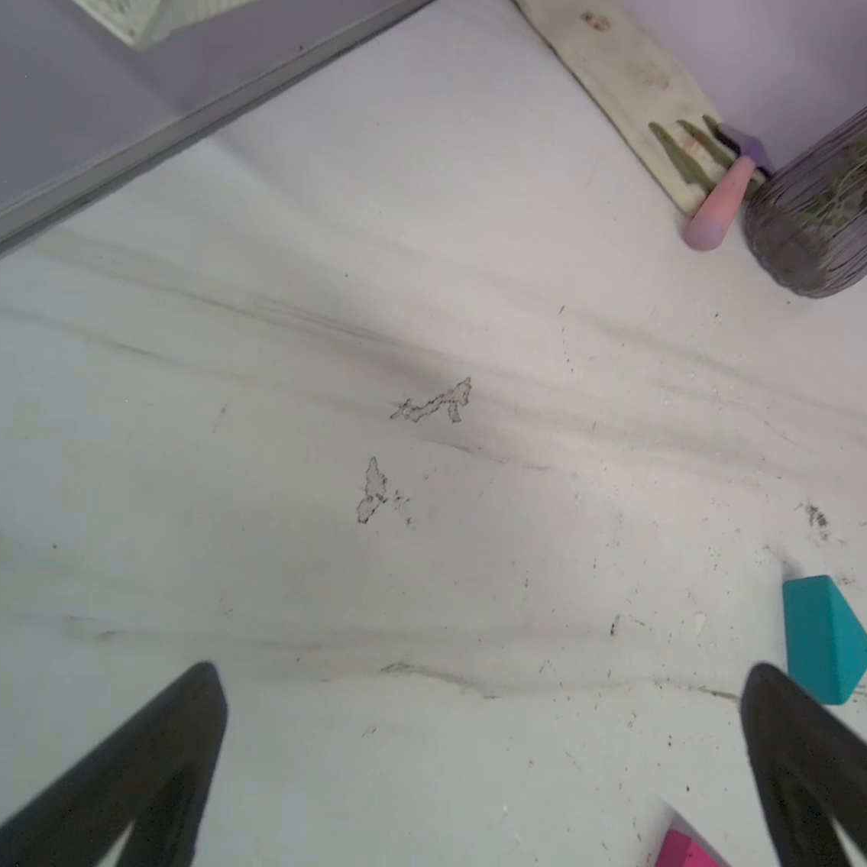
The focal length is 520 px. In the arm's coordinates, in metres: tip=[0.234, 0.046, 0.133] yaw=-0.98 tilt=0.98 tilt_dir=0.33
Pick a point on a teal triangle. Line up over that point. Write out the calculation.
Teal triangle: at (830, 648)
Going straight down, the gripper lands at: (368, 691)
Gap right in the image ≈ 0.224 m
Gap up in the image ≈ 0.014 m
Image right, in the arm's axes = (cos(yaw), sin(yaw)) = (cos(-0.98), sin(-0.98)) = (0.557, -0.830)
Image up, in the arm's axes = (-sin(yaw), cos(yaw)) = (0.830, 0.557)
Move = gap right * image right + gap up * image up = 0.224 * (0.557, -0.830) + 0.014 * (0.830, 0.557) = (0.136, -0.178) m
Goal = tip + move = (0.234, 0.046) + (0.136, -0.178) = (0.370, -0.132) m
Distance to move = sqrt(0.136^2 + (-0.178)^2) = 0.224 m
Lined up already (within 0.02 m)? 0.224 >= 0.02, so no
